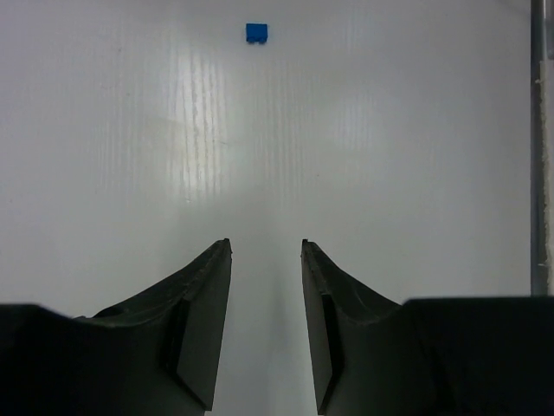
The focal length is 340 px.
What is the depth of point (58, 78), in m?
0.228
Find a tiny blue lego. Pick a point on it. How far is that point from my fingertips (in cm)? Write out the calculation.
Where the fingertips would meet: at (264, 250), depth ≈ 14.9 cm
Tiny blue lego: at (256, 30), depth ≈ 24.8 cm
Ahead = object depth - fingertip depth = 24.8 - 14.9 = 9.9 cm
Right of the fingertips ≈ -1.1 cm
Down from the fingertips ≈ -14.9 cm
Total distance = √(ahead² + right² + down²) = √(9.9² + (-1.1)² + (-14.9)²) = 17.9 cm
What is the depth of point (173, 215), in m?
0.242
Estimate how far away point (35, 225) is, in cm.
22.5
